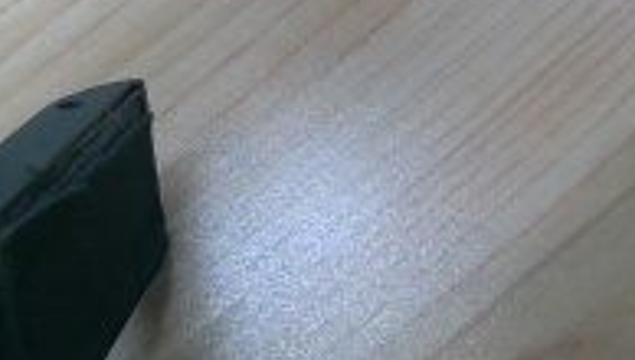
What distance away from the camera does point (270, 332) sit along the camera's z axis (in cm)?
9.9

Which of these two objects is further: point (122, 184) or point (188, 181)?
point (188, 181)

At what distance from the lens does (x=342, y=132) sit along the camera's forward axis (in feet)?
0.35

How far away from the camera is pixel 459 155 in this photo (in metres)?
0.10

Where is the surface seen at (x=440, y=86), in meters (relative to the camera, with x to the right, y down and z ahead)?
(0.019, -0.015, 0.110)

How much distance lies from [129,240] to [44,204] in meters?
0.02

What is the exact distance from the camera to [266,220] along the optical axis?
0.342 ft

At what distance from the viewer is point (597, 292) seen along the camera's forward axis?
3.78 inches

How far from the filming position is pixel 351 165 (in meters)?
0.11

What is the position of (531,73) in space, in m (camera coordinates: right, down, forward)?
(0.034, -0.017, 0.109)

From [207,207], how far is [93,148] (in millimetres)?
27

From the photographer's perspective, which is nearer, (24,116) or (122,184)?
(122,184)

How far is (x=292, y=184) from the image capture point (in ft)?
0.35

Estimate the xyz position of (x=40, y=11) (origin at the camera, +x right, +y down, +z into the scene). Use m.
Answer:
(-0.045, -0.028, 0.120)

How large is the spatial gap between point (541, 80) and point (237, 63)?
4.8 centimetres

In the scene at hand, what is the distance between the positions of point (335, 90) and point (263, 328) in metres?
0.04

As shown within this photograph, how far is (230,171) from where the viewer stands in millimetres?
107

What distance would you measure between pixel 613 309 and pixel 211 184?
0.196 ft

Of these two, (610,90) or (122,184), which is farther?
(610,90)

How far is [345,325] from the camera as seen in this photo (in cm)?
9.8
